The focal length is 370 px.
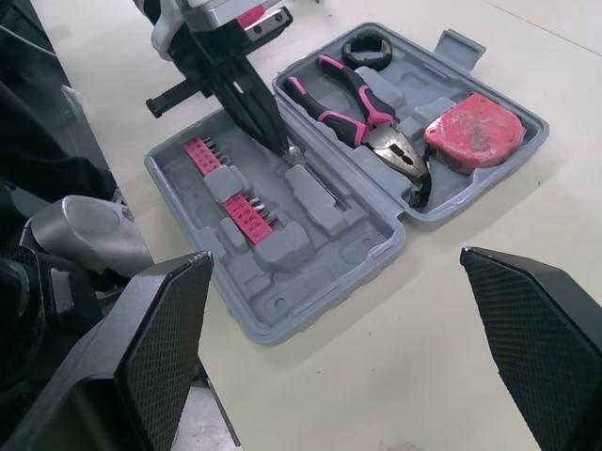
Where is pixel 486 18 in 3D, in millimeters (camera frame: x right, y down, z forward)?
(180, -205, 362)

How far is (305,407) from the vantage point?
8.43 inches

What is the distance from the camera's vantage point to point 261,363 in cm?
23.0

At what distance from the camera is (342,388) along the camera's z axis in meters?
0.216

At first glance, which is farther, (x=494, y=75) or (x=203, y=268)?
(x=494, y=75)

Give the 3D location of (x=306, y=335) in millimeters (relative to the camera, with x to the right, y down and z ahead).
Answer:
(2, 68, 234)

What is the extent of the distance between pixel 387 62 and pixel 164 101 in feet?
0.639

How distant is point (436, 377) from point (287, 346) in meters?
0.089

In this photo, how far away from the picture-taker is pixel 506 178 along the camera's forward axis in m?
0.266

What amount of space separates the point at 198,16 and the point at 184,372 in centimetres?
19.9

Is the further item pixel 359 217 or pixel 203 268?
pixel 359 217

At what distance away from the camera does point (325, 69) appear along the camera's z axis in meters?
0.333

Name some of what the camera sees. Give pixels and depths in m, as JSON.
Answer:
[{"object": "black tape roll", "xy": [366, 48], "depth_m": 0.346}, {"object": "pink tape measure", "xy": [481, 126], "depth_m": 0.262}]

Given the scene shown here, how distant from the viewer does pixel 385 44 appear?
337 millimetres

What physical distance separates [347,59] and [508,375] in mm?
313

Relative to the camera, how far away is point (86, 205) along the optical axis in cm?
41.9

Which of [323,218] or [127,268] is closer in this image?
[323,218]

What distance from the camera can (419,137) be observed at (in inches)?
11.26
